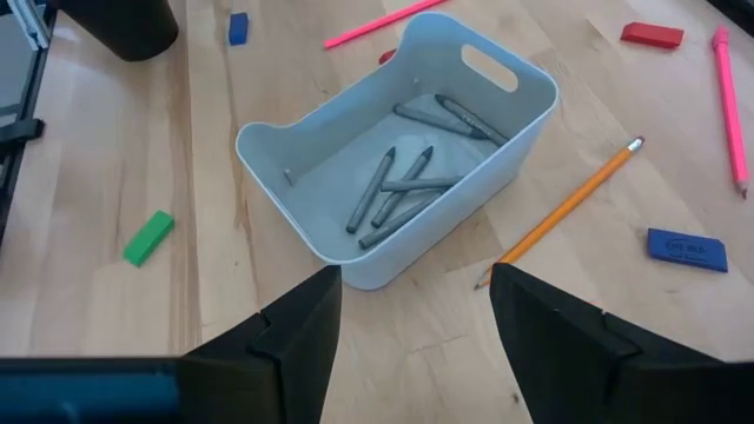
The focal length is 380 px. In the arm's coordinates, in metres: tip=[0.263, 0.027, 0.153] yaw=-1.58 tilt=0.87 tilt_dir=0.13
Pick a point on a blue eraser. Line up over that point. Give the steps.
Blue eraser: pixel (695, 251)
Going straight down, the gripper lands at: (434, 359)
Offset right in the image ≈ 0.184 m
Offset up in the image ≈ 0.067 m
Image right, in the arm's axes = (cos(yaw), sin(yaw)) = (cos(-1.58), sin(-1.58)) = (-0.009, -1.000)
Image up, in the arm's axes = (-sin(yaw), cos(yaw)) = (1.000, -0.009)
Move = offset right · image right + offset up · image up = 0.184 · (-0.009, -1.000) + 0.067 · (1.000, -0.009) = (0.065, -0.185) m
Goal = tip + move = (0.263, 0.027) + (0.065, -0.185) = (0.328, -0.158) m
Distance to move = √(0.065² + (-0.185)²) = 0.196 m
Lined up before moving (within 0.02 m)? 0.196 ≥ 0.02, so no
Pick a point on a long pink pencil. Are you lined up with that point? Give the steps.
Long pink pencil: pixel (721, 34)
Going straight down, the gripper lands at: (434, 359)
Offset right in the image ≈ 0.280 m
Offset up in the image ≈ 0.277 m
Image right, in the arm's axes = (cos(yaw), sin(yaw)) = (cos(-1.58), sin(-1.58)) = (-0.009, -1.000)
Image up, in the arm's axes = (-sin(yaw), cos(yaw)) = (1.000, -0.009)
Move = offset right · image right + offset up · image up = 0.280 · (-0.009, -1.000) + 0.277 · (1.000, -0.009) = (0.274, -0.282) m
Goal = tip + move = (0.263, 0.027) + (0.274, -0.282) = (0.537, -0.255) m
Distance to move = √(0.274² + (-0.282)²) = 0.393 m
Lined up (within 0.02 m)? 0.393 ≥ 0.02, so no
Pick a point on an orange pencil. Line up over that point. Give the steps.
Orange pencil: pixel (627, 152)
Going straight down, the gripper lands at: (434, 359)
Offset right in the image ≈ 0.165 m
Offset up in the image ≈ 0.154 m
Image right, in the arm's axes = (cos(yaw), sin(yaw)) = (cos(-1.58), sin(-1.58)) = (-0.009, -1.000)
Image up, in the arm's axes = (-sin(yaw), cos(yaw)) = (1.000, -0.009)
Move = offset right · image right + offset up · image up = 0.165 · (-0.009, -1.000) + 0.154 · (1.000, -0.009) = (0.153, -0.166) m
Goal = tip + move = (0.263, 0.027) + (0.153, -0.166) = (0.416, -0.139) m
Distance to move = √(0.153² + (-0.166)²) = 0.226 m
Lined up before moving (within 0.02 m)? 0.226 ≥ 0.02, so no
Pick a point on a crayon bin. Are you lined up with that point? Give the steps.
Crayon bin: pixel (325, 148)
Going straight down, the gripper lands at: (434, 359)
Offset right in the image ≈ -0.082 m
Offset up in the image ≈ 0.171 m
Image right, in the arm's axes = (cos(yaw), sin(yaw)) = (cos(-1.58), sin(-1.58)) = (-0.009, -1.000)
Image up, in the arm's axes = (-sin(yaw), cos(yaw)) = (1.000, -0.009)
Move = offset right · image right + offset up · image up = -0.082 · (-0.009, -1.000) + 0.171 · (1.000, -0.009) = (0.172, 0.080) m
Goal = tip + move = (0.263, 0.027) + (0.172, 0.080) = (0.435, 0.107) m
Distance to move = √(0.172² + 0.080²) = 0.190 m
Lined up (within 0.02 m)? 0.190 ≥ 0.02, so no
